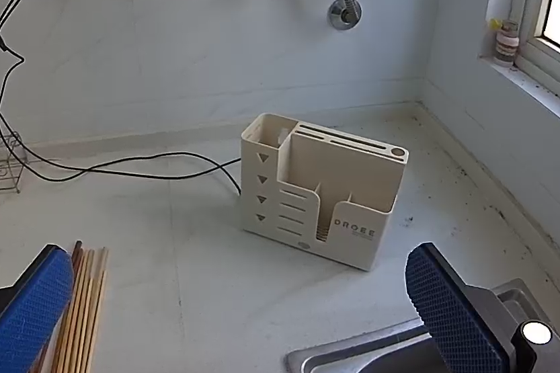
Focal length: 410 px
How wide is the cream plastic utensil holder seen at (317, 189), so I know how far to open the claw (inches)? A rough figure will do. 8 in.
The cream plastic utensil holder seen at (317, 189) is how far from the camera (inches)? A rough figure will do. 22 in.
